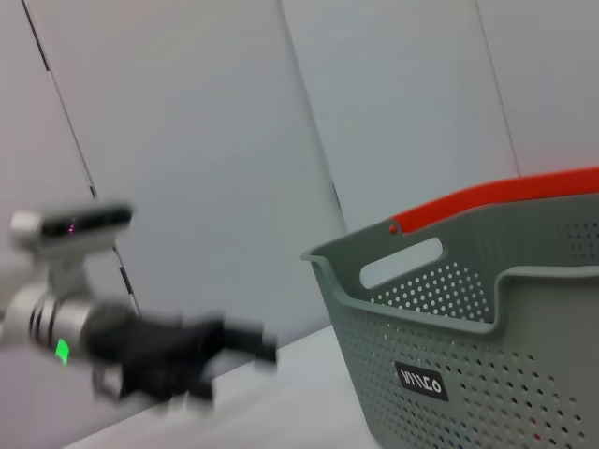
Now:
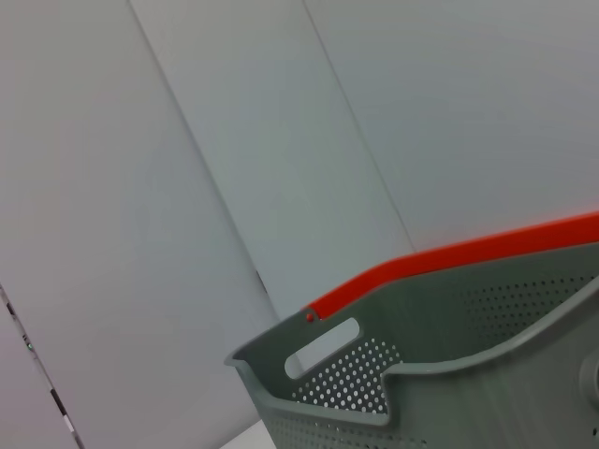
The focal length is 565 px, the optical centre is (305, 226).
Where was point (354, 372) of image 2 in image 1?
[429, 294]
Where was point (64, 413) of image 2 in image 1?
[129, 291]
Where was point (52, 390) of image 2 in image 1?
[121, 267]
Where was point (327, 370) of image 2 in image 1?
[402, 287]
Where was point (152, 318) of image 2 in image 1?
[224, 215]
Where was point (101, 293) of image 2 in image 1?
[178, 181]
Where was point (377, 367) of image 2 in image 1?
[455, 292]
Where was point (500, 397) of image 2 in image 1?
out of view
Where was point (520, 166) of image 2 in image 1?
out of view
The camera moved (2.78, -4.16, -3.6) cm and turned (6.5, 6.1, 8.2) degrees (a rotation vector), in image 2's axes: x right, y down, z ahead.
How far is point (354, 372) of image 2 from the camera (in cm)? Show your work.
Match in image 1: (429, 294)
Lens distortion: small
Corrected for the turn = (429, 294) rotated by (-6.5, -6.1, -8.2) degrees = (382, 344)
Disparity in x = 382 - 354 = 28 px
Pixels from centre = 382 - 305 = 77 px
Depth = (focal length · move right - pixels from centre · move ahead) / disparity = (565 · 2.78 - 77 · (-3.6)) / 28 = (1570.7 - (-277.2)) / 28 = 1847.9 / 28 = 66.0 cm
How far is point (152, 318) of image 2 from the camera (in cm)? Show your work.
Match in image 1: (224, 215)
Lens distortion: small
Corrected for the turn = (224, 215) rotated by (-6.5, -6.1, -8.2) degrees = (165, 296)
Disparity in y = 296 - 318 = -22 px
Pixels from centre = 296 - 226 = 70 px
Depth = (focal length · move down - pixels from centre · move ahead) / disparity = (565 · (-4.16) - 70 · (-3.6)) / (-22) = (-2350.4 - (-252)) / (-22) = -2098.4 / (-22) = 95.4 cm
